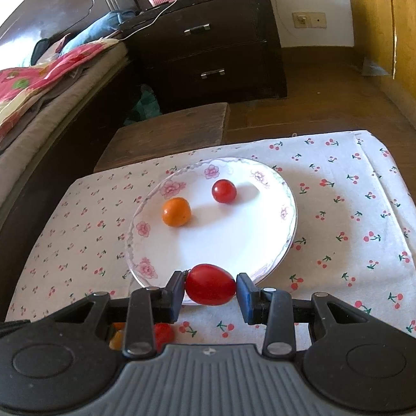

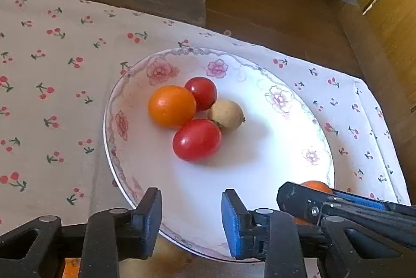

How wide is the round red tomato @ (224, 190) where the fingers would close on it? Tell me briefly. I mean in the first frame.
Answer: 29 millimetres wide.
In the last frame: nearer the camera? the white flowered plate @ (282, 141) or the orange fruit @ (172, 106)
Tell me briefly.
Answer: Closer: the orange fruit
